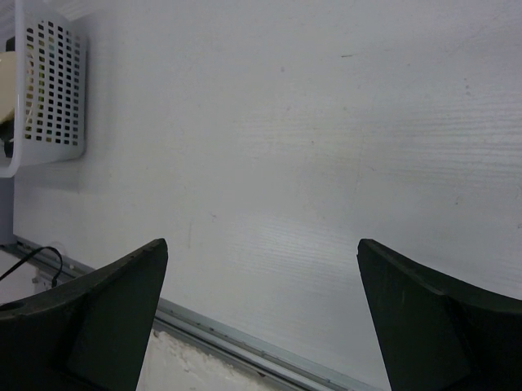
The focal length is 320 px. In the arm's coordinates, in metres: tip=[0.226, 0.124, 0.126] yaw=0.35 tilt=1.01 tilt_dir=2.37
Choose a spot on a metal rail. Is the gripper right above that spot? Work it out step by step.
Metal rail: at (244, 338)
Where the gripper would land: (358, 228)
Error right in the image ≈ -0.122 m
Error up in the image ≈ -0.117 m
Image right, in the arm's axes = (cos(yaw), sin(yaw)) = (cos(0.35), sin(0.35)) = (0.939, 0.343)
Image up, in the arm's axes = (-sin(yaw), cos(yaw)) = (-0.343, 0.939)
Move = error right * image right + error up * image up = -0.122 * (0.939, 0.343) + (-0.117) * (-0.343, 0.939) = (-0.074, -0.152) m
New position = tip + move = (0.226, 0.124) + (-0.074, -0.152) = (0.152, -0.028) m
Length of the move = sqrt((-0.074)^2 + (-0.152)^2) = 0.169 m
Lined up (within 0.02 m)? 0.169 >= 0.02, so no
